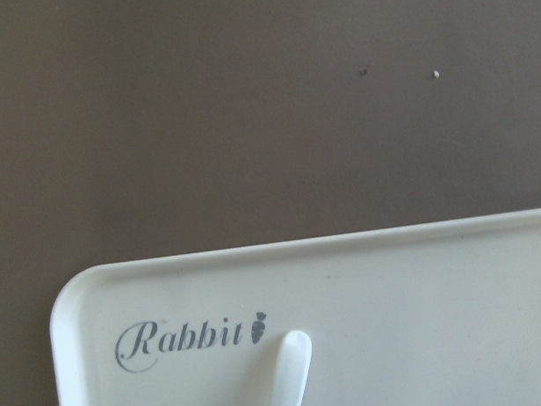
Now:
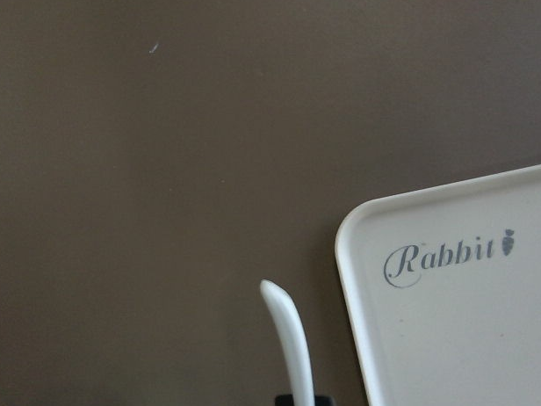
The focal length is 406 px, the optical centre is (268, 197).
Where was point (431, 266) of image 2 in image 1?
[170, 349]
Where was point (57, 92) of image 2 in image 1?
out of view
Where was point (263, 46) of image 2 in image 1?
[5, 50]
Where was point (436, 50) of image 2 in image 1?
[204, 81]
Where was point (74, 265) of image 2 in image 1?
out of view
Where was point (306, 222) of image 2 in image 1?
[36, 281]
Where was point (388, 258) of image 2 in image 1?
[122, 335]
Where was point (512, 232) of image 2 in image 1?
[264, 316]
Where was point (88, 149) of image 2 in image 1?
out of view
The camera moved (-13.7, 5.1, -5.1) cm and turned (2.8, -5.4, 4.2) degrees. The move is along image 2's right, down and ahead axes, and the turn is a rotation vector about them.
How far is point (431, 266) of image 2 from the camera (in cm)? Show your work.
Match in image 1: (170, 349)
Lens distortion: small
Corrected for the turn = (170, 349) rotated by (-2.8, 5.4, -4.2) degrees = (220, 375)
Disparity in x = 220 - 431 = -211 px
Pixels from centre = 220 - 268 = -48 px
Depth = (focal length * move right - pixels from centre * move ahead) / disparity = (406 * (-13.7) - (-48) * (-5.1)) / (-211) = (-5562.2 - 244.8) / (-211) = -5807 / (-211) = 27.5 cm
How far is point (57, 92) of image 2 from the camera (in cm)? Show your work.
Match in image 1: out of view, so can't triangulate
Depth by eye: about 35.0 cm
